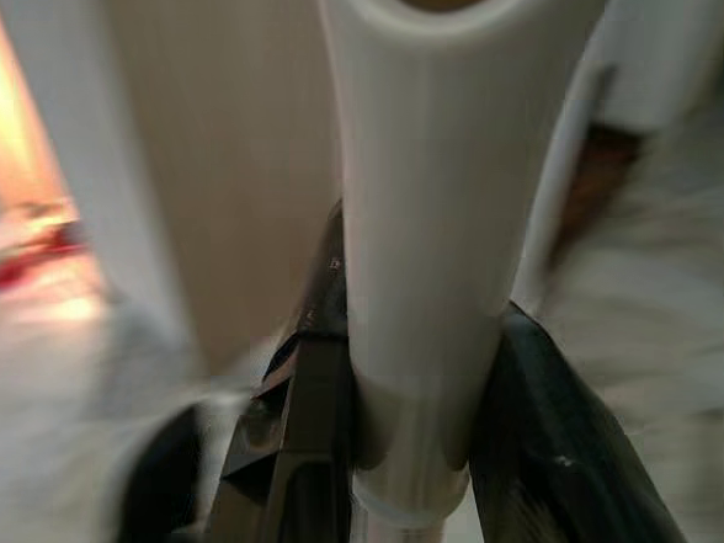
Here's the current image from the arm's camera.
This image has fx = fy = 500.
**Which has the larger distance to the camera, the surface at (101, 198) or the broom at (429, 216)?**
The surface at (101, 198) is the farther one.

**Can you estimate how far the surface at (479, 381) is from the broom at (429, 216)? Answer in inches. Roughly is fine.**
It's about 1 inch.

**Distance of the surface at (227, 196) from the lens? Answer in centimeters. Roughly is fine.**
Its depth is about 89 centimeters.

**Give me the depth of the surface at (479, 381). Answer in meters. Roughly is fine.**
0.07 meters or so.

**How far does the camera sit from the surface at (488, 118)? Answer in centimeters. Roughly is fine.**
Maybe 6 centimeters.

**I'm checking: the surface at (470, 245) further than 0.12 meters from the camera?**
No.

